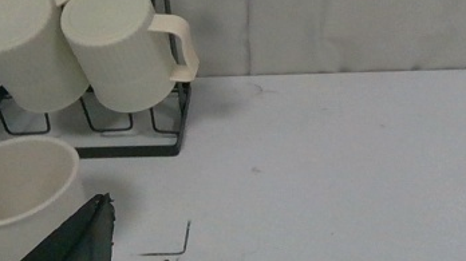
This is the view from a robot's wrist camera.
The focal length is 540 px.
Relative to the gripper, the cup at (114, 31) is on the left.
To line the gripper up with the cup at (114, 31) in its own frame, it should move 129 millimetres to the left and 110 millimetres down.
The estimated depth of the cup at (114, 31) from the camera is 422 millimetres.
